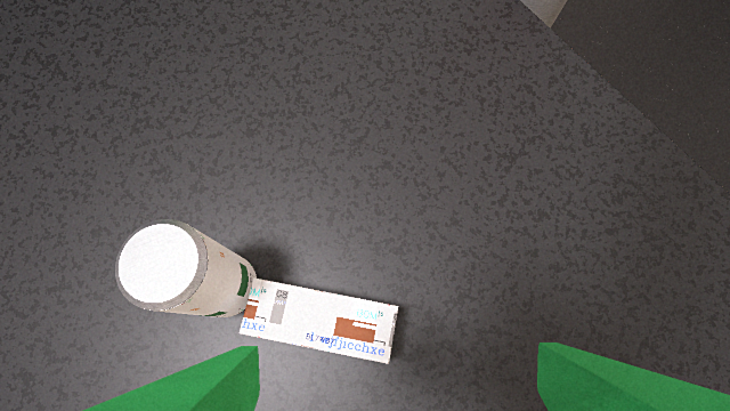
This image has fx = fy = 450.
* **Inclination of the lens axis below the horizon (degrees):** 74
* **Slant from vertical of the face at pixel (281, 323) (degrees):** 90
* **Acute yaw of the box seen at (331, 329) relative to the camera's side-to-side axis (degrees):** 11
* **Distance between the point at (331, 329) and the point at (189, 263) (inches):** 4.9
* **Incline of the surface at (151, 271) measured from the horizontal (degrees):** 0
